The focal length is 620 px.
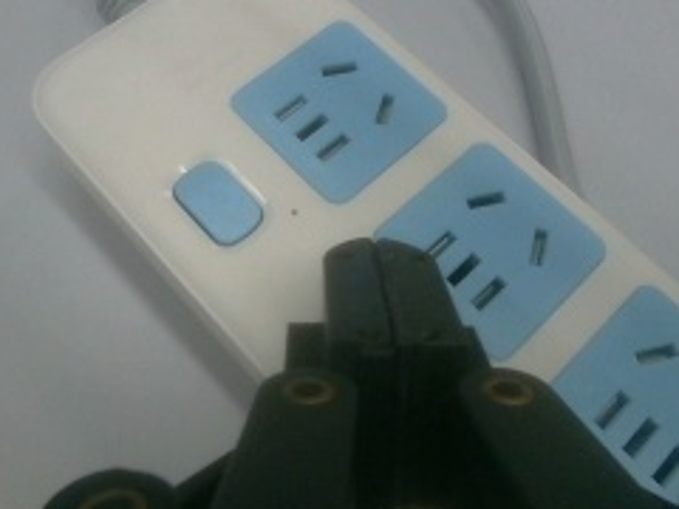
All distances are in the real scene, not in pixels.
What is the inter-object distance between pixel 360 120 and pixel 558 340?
58 mm

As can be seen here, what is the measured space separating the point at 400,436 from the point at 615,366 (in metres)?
0.054

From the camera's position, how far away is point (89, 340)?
13.7 centimetres

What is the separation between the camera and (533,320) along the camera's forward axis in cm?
11.5

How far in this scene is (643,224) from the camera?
158 mm

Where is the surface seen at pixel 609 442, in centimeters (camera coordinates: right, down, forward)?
(4.7, 3.3, 10.8)

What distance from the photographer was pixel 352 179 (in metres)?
0.123

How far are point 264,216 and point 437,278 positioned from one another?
43mm

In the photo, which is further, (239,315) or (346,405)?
(239,315)

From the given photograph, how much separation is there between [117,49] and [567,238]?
102mm

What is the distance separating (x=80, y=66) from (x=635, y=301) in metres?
0.122

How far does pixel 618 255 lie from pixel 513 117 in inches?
2.37

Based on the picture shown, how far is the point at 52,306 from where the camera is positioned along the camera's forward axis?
139 mm

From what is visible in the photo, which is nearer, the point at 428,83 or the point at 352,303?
the point at 352,303

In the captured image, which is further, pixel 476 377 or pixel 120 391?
pixel 120 391

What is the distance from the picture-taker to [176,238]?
4.61 inches

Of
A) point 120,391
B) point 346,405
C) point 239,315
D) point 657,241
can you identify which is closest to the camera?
point 346,405

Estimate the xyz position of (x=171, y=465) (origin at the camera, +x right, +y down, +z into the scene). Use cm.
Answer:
(-3.6, 4.5, 12.9)

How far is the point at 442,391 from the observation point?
0.078 metres

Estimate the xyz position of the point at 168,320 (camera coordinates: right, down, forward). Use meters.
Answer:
(-0.039, 0.015, 0.140)

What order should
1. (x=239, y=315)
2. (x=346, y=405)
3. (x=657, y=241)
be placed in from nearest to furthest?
(x=346, y=405) → (x=239, y=315) → (x=657, y=241)

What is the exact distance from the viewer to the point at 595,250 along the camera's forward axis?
0.121 metres

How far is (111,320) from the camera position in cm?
13.9
